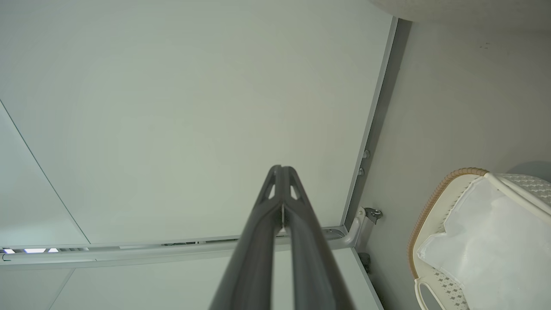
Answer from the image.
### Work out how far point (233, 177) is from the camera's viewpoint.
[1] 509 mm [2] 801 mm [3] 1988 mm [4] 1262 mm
[2]

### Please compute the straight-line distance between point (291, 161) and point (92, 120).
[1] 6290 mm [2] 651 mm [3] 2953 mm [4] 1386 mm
[2]

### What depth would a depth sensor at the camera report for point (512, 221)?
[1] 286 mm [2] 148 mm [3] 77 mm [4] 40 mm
[1]

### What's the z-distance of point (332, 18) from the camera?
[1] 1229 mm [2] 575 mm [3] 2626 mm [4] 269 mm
[2]

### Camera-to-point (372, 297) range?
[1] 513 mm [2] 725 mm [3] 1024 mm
[2]

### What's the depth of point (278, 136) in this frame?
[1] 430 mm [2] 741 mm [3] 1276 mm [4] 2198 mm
[2]

